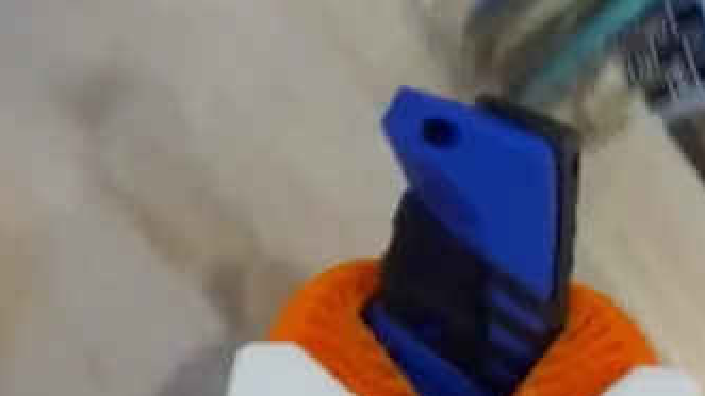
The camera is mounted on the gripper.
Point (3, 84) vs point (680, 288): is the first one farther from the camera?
No
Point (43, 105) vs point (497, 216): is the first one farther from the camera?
Yes
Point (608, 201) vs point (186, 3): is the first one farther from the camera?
Yes
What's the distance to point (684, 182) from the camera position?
49.9 cm.
